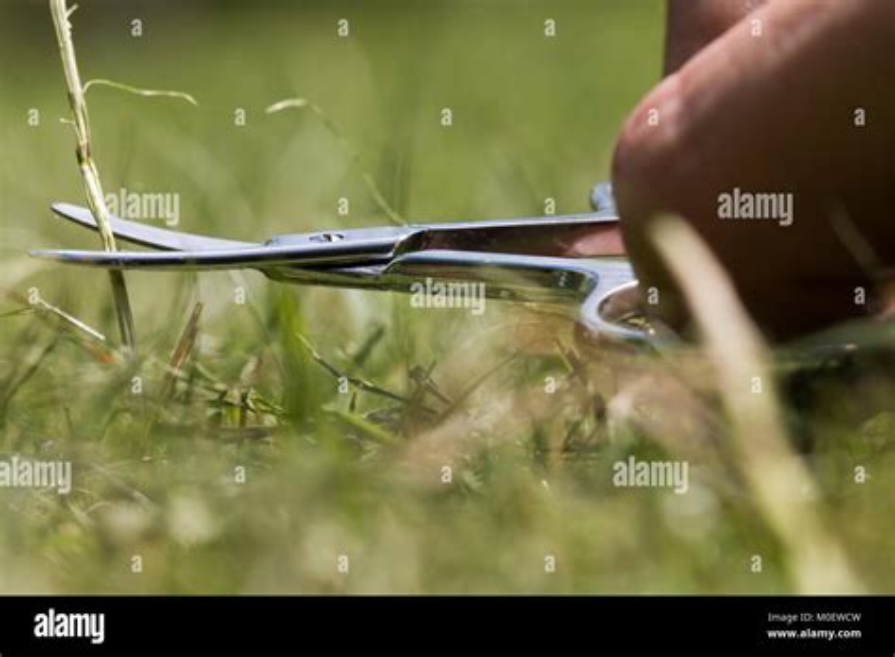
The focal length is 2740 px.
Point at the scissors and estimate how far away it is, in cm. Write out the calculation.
Location: (405, 257)
Endpoints: (31, 252), (631, 269)
Apparent span = sqrt((631 - 31)^2 + (269 - 252)^2) = 600 px
True span ≈ 6.9 cm
Depth = focal length * true span / apparent span = 2740 * 6.9 / 600 = 31.5 cm
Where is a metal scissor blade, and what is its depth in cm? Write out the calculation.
Location: (231, 255)
Endpoints: (34, 255), (393, 252)
Apparent span = sqrt((393 - 34)^2 + (255 - 252)^2) = 359 px
True span ≈ 4.0 cm
Depth = focal length * true span / apparent span = 2740 * 4.0 / 359 = 30.5 cm
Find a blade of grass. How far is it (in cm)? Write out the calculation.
Location: (756, 416)
Endpoints: (673, 219), (827, 589)
Apparent span = sqrt((827 - 673)^2 + (589 - 219)^2) = 401 px
True span ≈ 4.0 cm
Depth = focal length * true span / apparent span = 2740 * 4.0 / 401 = 27.3 cm
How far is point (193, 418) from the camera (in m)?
0.314
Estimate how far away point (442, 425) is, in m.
0.303
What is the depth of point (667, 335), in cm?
29.2
